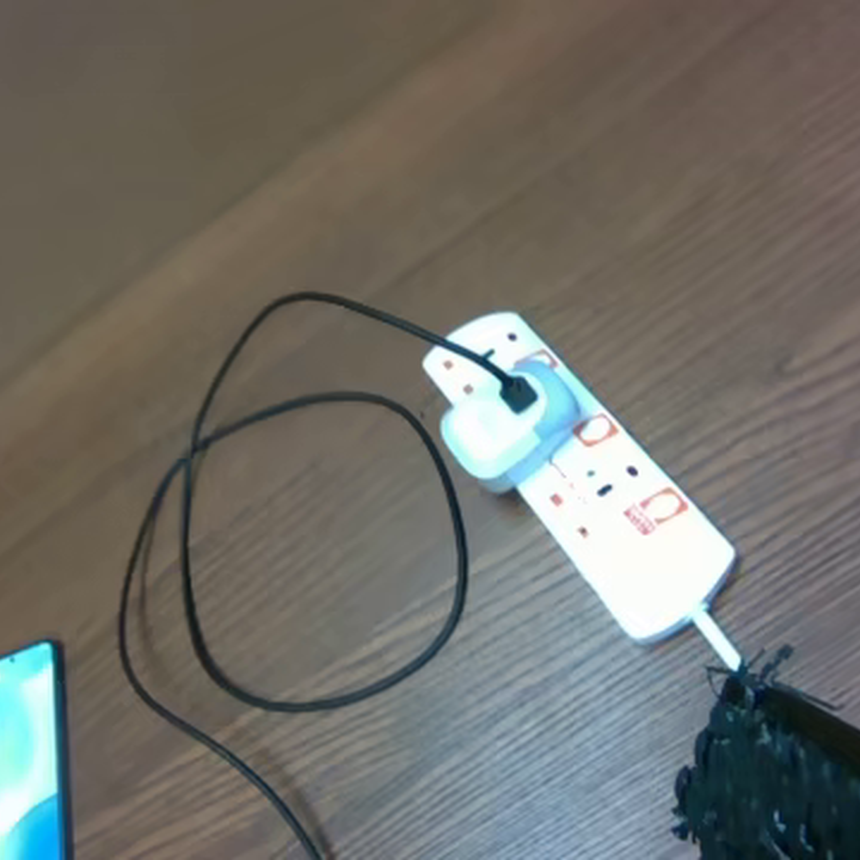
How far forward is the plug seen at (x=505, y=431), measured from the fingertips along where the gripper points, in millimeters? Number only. 292
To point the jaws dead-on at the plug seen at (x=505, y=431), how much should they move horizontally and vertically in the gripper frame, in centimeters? 8.4 right, 9.7 down
